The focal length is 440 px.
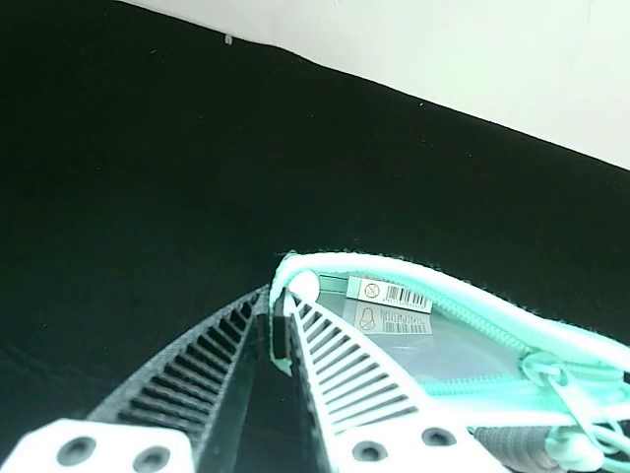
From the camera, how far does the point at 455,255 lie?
0.291m

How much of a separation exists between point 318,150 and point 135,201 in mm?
117

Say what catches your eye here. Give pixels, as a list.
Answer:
- zip (546, 371)

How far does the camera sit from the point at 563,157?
1.021 feet

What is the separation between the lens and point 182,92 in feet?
0.910

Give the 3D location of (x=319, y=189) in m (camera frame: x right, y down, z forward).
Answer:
(0.003, -0.030, 0.284)

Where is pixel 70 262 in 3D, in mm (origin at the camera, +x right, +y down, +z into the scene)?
(-137, 15, 251)

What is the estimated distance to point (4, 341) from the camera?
9.37 inches

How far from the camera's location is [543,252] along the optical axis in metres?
0.300

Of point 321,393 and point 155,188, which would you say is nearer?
point 321,393

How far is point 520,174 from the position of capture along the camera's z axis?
1.004 ft

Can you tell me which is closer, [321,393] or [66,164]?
[321,393]

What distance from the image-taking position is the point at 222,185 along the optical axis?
0.899 ft

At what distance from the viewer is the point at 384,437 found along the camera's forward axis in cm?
7.9

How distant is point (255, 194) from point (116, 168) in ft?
0.271

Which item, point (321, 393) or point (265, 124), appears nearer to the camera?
point (321, 393)

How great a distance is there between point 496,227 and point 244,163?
17.1 cm

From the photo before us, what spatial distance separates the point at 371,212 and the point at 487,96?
0.376 ft
